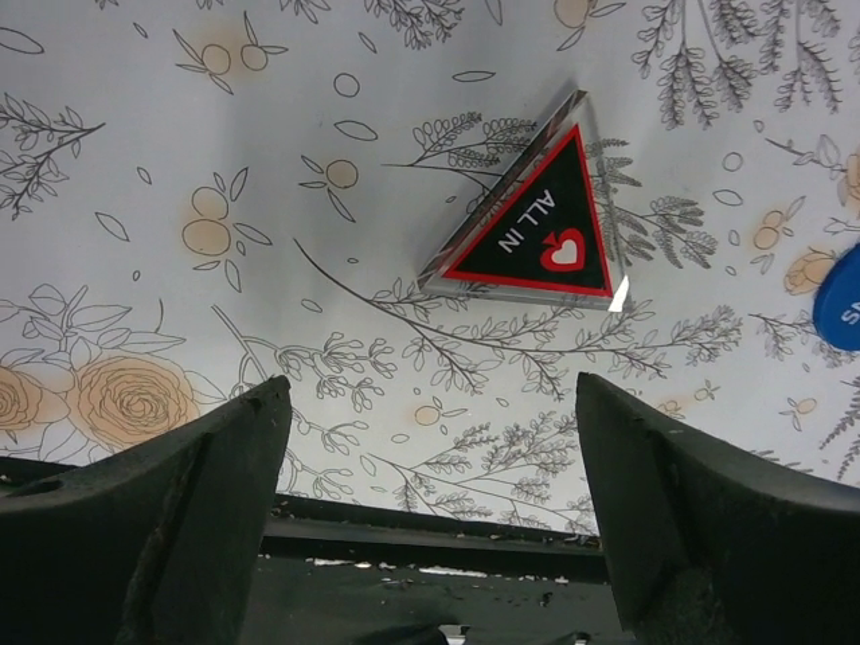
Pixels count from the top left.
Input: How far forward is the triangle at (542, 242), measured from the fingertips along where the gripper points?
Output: Roughly 3.8 cm ahead of the tips.
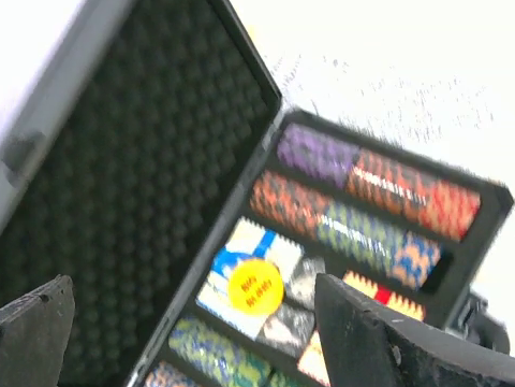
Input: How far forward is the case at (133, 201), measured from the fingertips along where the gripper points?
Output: Roughly 14.7 cm ahead of the tips.
